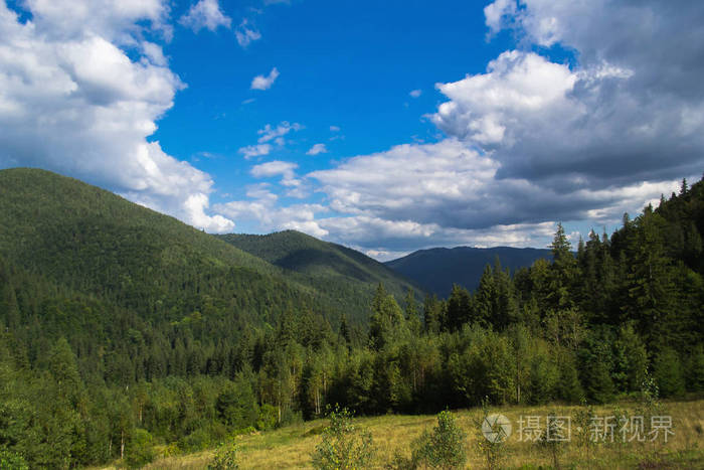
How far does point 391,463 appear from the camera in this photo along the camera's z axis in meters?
19.8

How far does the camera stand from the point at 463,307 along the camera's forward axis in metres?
78.2

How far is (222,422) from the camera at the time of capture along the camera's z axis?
60.0 metres

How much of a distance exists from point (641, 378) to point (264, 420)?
5559cm

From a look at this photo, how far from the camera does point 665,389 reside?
38.0 meters

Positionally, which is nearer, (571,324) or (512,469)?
(512,469)

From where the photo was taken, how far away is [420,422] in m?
39.6

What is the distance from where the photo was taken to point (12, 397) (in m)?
44.3

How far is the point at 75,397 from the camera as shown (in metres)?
66.4

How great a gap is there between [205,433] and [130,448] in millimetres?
13576

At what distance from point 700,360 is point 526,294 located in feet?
123

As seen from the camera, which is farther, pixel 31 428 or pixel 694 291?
pixel 694 291

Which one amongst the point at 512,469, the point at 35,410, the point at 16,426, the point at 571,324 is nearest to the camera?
the point at 512,469

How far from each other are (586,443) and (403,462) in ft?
29.2

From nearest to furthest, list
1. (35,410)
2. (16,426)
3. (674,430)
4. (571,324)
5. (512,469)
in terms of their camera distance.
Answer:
(512,469) < (674,430) < (16,426) < (35,410) < (571,324)

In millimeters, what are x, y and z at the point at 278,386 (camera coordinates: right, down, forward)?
(-14391, 29566, 70875)

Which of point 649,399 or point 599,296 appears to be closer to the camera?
point 649,399

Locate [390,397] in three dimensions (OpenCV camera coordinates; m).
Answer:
(5.88, 24.59, 55.28)

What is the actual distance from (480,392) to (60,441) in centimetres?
5121

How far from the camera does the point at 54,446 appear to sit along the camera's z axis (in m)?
42.0

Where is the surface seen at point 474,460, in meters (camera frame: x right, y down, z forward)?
(6.45, 11.88, 19.20)

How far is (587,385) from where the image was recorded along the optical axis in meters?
42.6

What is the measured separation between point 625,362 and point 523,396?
1286 cm
